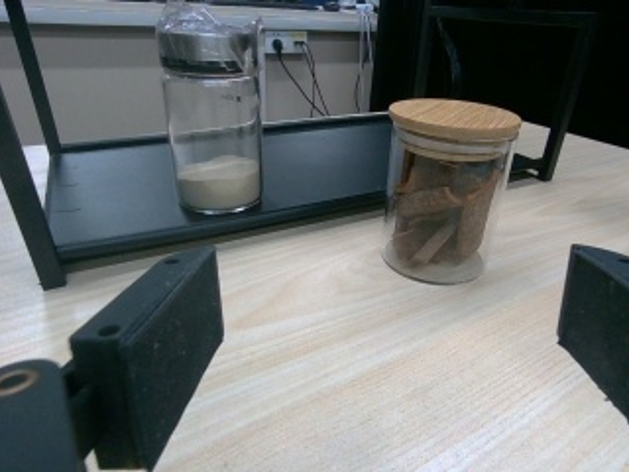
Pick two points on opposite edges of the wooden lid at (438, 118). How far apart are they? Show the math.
Actual size: about 6.3 cm
Edges: (389, 113), (520, 127)
Size in pixels = sqrt((520 - 389)^2 + (127 - 113)^2) = 132 px
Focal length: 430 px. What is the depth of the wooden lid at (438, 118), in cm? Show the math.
Distance = focal length * actual size / size in pixels = 430 * 6.3 / 132 = 20.5 cm
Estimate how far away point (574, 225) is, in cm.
31.5
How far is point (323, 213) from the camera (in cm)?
29.4
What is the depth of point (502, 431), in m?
0.154
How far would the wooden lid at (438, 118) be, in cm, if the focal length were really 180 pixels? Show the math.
Distance = focal length * actual size / size in pixels = 180 * 6.3 / 132 = 8.6 cm
